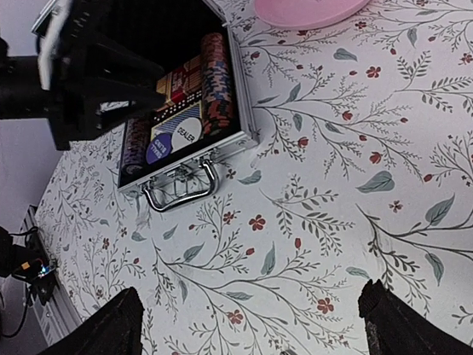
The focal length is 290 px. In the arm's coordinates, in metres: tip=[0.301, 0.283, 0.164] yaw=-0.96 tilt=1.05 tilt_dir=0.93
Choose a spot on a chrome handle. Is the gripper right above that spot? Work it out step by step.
Chrome handle: at (188, 198)
Spot straight below the gripper: (343, 300)
Error right in the image ≈ -0.157 m
Error up in the image ≈ 0.122 m
Image right, in the arm's axes = (cos(yaw), sin(yaw)) = (cos(-0.96), sin(-0.96)) = (0.574, -0.819)
Image up, in the arm's axes = (-sin(yaw), cos(yaw)) = (0.819, 0.574)
Move = error right · image right + error up · image up = -0.157 · (0.574, -0.819) + 0.122 · (0.819, 0.574) = (0.010, 0.199) m
New position = tip + move = (0.301, 0.283) + (0.010, 0.199) = (0.311, 0.482) m
Length of the move = √(0.010² + 0.199²) = 0.199 m
Lined up (within 0.02 m)? 0.199 ≥ 0.02, so no
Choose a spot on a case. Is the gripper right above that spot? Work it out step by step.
Case: at (162, 14)
Spot straight below the gripper: (343, 300)
Error right in the image ≈ -0.154 m
Error up in the image ≈ 0.356 m
Image right, in the arm's axes = (cos(yaw), sin(yaw)) = (cos(-0.96), sin(-0.96)) = (0.574, -0.819)
Image up, in the arm's axes = (-sin(yaw), cos(yaw)) = (0.819, 0.574)
Move = error right · image right + error up · image up = -0.154 · (0.574, -0.819) + 0.356 · (0.819, 0.574) = (0.203, 0.330) m
New position = tip + move = (0.301, 0.283) + (0.203, 0.330) = (0.504, 0.613) m
Length of the move = √(0.203² + 0.330²) = 0.387 m
Lined up (within 0.02 m)? 0.387 ≥ 0.02, so no
